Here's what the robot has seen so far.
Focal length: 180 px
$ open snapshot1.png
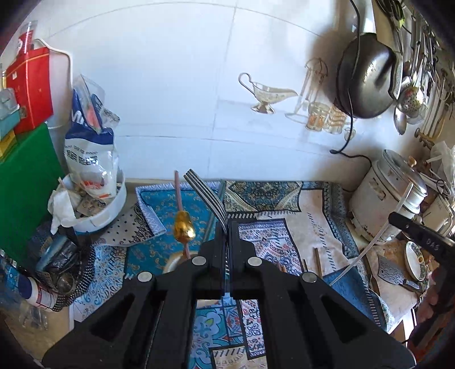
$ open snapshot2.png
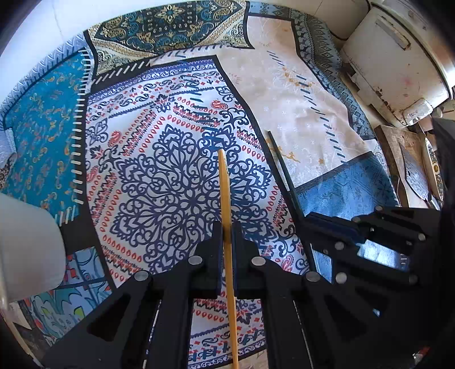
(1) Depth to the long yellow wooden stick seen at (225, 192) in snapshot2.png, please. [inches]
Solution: ~4.9 inches
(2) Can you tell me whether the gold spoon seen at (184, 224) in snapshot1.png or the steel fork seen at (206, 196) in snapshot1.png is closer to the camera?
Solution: the steel fork
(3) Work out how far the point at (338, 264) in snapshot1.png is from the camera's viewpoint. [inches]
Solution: ~14.6 inches
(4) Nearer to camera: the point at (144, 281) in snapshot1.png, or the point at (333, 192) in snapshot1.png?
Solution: the point at (144, 281) in snapshot1.png
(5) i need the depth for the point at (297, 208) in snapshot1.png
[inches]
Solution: ~20.2 inches
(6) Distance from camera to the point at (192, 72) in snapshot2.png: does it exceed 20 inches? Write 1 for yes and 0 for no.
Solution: 0
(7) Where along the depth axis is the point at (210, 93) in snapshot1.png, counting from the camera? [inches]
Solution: ~12.3 inches
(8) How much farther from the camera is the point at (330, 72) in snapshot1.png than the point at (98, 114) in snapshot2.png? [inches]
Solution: 5.7 inches
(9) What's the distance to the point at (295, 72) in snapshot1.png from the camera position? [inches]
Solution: ~11.4 inches
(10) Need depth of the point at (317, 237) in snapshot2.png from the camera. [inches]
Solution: ~4.6 inches
